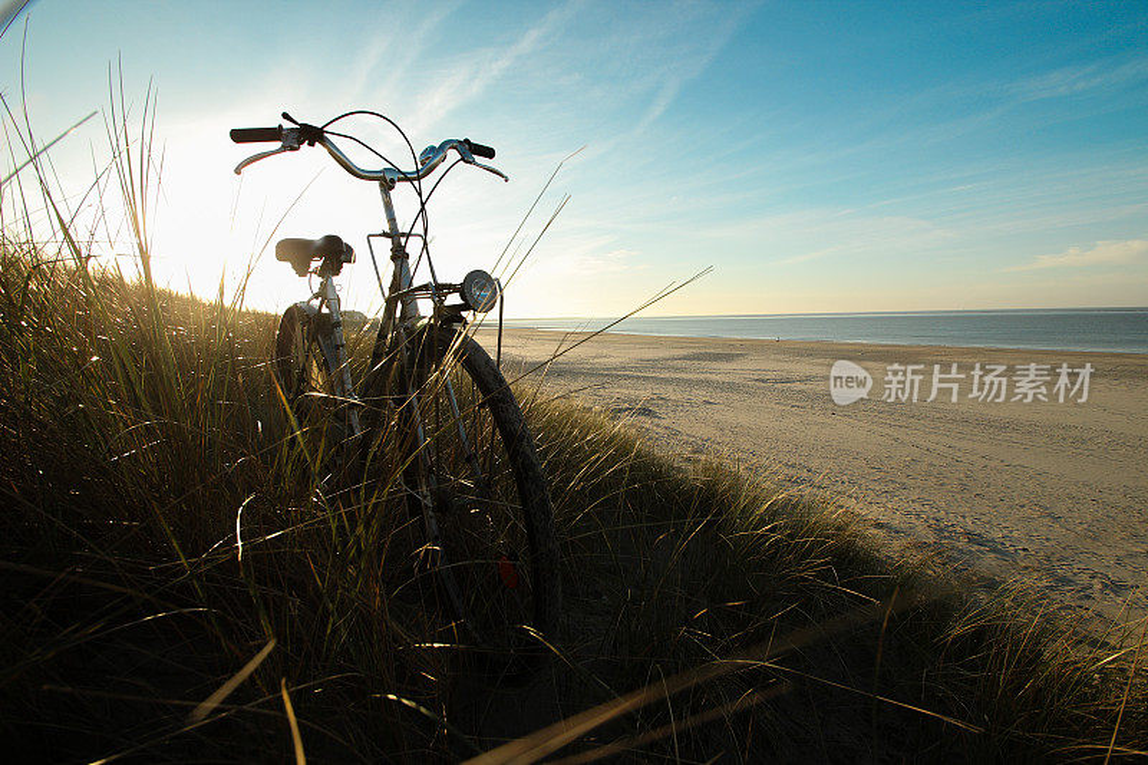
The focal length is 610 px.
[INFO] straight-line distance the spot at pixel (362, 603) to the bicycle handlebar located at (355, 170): 86.0 cm
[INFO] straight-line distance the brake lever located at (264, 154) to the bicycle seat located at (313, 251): 31.1 cm
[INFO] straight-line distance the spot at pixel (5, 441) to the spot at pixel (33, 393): 9.0 cm
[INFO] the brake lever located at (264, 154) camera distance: 129.1 cm
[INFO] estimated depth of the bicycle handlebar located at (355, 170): 126.5 cm
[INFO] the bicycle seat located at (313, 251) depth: 156.3 cm
